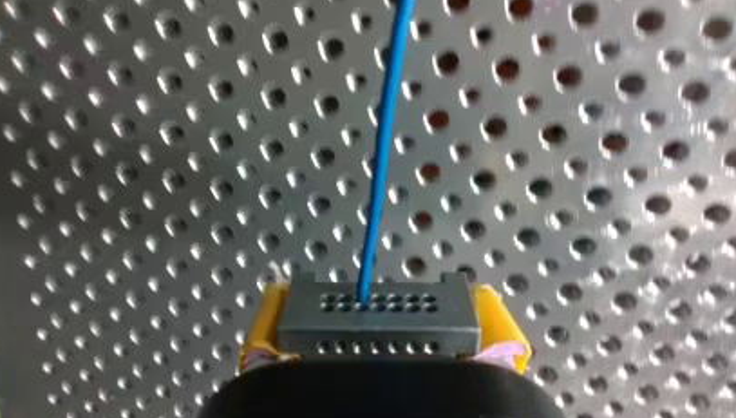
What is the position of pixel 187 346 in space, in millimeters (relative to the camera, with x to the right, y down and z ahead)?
(-84, 64, 253)

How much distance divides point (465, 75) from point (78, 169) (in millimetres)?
161

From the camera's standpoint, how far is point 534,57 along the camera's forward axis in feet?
0.59

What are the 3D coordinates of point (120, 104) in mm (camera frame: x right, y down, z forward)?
(-95, -40, 213)

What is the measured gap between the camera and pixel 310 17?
191 millimetres

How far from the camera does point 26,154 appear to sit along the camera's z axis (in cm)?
22.8

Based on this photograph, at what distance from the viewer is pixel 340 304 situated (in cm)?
11.8

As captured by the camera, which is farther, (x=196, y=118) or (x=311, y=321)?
(x=196, y=118)

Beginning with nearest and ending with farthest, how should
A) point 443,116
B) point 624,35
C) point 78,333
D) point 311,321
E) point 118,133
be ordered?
point 311,321 → point 624,35 → point 443,116 → point 118,133 → point 78,333

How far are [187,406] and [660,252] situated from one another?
0.724 ft

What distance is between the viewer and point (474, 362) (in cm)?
8.4

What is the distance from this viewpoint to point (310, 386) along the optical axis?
3.14 inches

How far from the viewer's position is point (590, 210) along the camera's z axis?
0.643 ft

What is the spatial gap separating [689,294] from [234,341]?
0.19 meters

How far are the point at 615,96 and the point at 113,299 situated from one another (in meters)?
0.22

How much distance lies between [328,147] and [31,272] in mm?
155

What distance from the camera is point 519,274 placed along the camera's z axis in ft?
0.69

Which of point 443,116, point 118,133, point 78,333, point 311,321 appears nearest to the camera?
point 311,321

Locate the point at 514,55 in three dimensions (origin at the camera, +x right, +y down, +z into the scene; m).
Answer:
(0.049, -0.051, 0.182)

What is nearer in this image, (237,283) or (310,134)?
(310,134)

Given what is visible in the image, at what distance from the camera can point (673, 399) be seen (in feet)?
0.71

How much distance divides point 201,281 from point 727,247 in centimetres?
20.5

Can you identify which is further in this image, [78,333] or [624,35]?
[78,333]
